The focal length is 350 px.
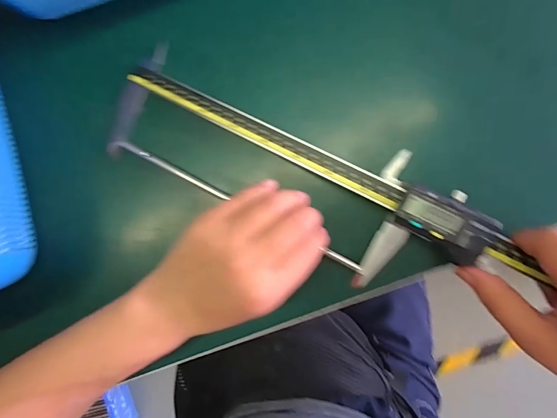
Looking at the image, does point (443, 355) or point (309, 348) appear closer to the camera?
point (309, 348)

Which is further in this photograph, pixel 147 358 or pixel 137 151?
pixel 137 151

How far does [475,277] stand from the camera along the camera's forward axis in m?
0.231

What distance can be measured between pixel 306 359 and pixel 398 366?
0.379 ft

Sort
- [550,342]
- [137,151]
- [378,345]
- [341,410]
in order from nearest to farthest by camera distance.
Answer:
[550,342], [137,151], [341,410], [378,345]

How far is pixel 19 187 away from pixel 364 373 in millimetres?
348

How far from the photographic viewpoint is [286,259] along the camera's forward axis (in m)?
0.205

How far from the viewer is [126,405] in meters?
0.912

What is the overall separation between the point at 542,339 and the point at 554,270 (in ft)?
0.132

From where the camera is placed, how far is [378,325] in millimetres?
424

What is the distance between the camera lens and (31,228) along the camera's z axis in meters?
0.259

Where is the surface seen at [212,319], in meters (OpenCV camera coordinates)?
(-0.042, 0.070, 0.218)

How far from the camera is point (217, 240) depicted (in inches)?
7.87

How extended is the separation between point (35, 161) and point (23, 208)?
73mm

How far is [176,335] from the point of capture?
225 millimetres

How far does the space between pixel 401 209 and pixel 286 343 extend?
19.3 centimetres

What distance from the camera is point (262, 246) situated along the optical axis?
0.659ft

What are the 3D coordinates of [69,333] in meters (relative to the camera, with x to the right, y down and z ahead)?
(-0.140, 0.083, 0.221)

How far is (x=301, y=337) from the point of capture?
35.4 cm

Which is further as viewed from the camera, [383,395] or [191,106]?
[383,395]

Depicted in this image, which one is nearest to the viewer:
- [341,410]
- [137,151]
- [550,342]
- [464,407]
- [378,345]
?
[550,342]

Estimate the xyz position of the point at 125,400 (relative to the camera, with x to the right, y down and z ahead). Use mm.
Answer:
(-421, 525, 920)

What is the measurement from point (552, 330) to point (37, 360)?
0.314 metres
